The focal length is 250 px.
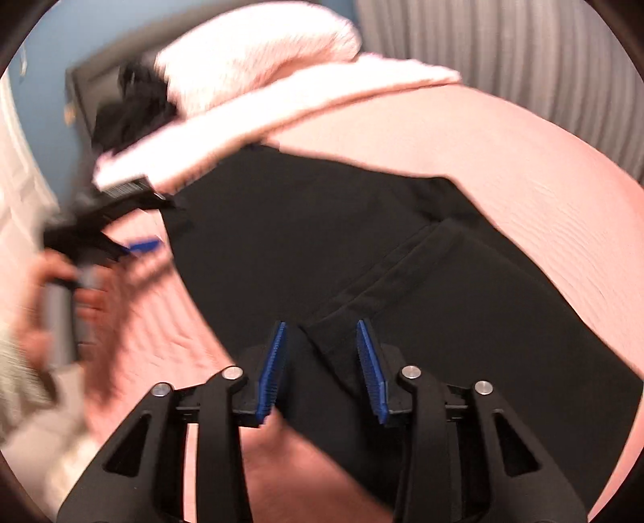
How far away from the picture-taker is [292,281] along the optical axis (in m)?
0.19

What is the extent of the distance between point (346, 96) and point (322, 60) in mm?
558

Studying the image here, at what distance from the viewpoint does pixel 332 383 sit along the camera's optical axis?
0.13 m

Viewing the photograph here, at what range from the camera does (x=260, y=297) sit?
179mm

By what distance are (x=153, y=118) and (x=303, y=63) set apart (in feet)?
1.86

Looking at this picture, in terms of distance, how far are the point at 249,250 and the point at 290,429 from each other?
0.15m

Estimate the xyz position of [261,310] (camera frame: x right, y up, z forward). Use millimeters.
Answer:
(-47, -33, 170)

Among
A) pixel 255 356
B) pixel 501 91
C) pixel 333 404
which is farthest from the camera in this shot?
pixel 501 91

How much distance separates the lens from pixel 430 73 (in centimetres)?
68.7

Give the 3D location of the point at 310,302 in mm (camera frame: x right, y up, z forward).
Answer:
(-12, -26, 170)

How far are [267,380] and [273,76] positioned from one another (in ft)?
3.02

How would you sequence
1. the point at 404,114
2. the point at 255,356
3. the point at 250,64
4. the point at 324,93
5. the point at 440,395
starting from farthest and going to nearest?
1. the point at 250,64
2. the point at 324,93
3. the point at 404,114
4. the point at 255,356
5. the point at 440,395

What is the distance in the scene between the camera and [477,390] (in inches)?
2.47

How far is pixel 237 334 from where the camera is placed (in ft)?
0.53

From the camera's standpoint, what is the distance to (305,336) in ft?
0.48

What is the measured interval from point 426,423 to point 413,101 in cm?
50.3

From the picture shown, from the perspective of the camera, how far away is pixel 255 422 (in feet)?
0.20

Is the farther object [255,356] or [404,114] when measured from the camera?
[404,114]

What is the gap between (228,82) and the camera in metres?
0.56

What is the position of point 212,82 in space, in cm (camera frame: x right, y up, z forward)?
(-33.5, 52.5, 51.7)

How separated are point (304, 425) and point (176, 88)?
827 millimetres

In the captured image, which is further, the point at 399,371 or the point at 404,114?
the point at 404,114

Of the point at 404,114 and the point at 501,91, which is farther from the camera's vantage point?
the point at 501,91
